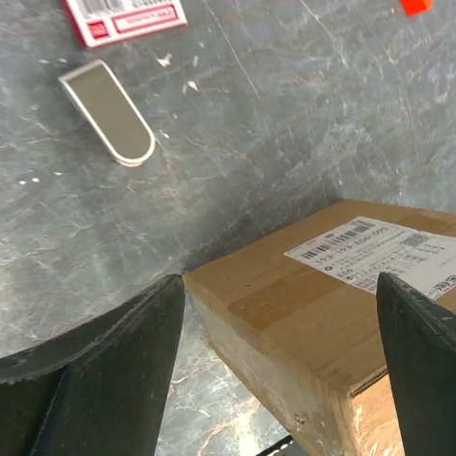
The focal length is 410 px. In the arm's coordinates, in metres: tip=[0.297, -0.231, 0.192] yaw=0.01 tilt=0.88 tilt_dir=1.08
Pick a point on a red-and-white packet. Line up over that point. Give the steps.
Red-and-white packet: pixel (110, 21)
Where the gripper would land: (157, 226)
Offset right in the image: about -0.027 m
Offset up in the image: about 0.133 m
Image right, in the arm's axes = (cos(yaw), sin(yaw)) = (cos(0.01), sin(0.01)) = (1.000, 0.010)
Image up, in the arm's axes = (-sin(yaw), cos(yaw)) = (-0.010, 1.000)
Move = offset right * image right + offset up * image up = -0.027 * (1.000, 0.010) + 0.133 * (-0.010, 1.000) = (-0.028, 0.133) m
Target = tip + move = (0.297, -0.231) + (-0.028, 0.133) = (0.269, -0.098) m
Distance to move = sqrt((-0.028)^2 + 0.133^2) = 0.136 m
Lined up before the move (within 0.02 m)? 0.136 >= 0.02, so no
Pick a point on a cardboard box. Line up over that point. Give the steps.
Cardboard box: pixel (290, 317)
Where the gripper would land: (157, 226)
Offset right in the image: about 0.039 m
Offset up in the image: about -0.039 m
Image right, in the arm's axes = (cos(yaw), sin(yaw)) = (cos(0.01), sin(0.01)) = (1.000, 0.010)
Image up, in the arm's axes = (-sin(yaw), cos(yaw)) = (-0.010, 1.000)
Move = offset right * image right + offset up * image up = 0.039 * (1.000, 0.010) + (-0.039) * (-0.010, 1.000) = (0.039, -0.039) m
Target = tip + move = (0.297, -0.231) + (0.039, -0.039) = (0.336, -0.270) m
Distance to move = sqrt(0.039^2 + (-0.039)^2) = 0.055 m
Lined up before the move (within 0.02 m)? 0.055 >= 0.02, so no
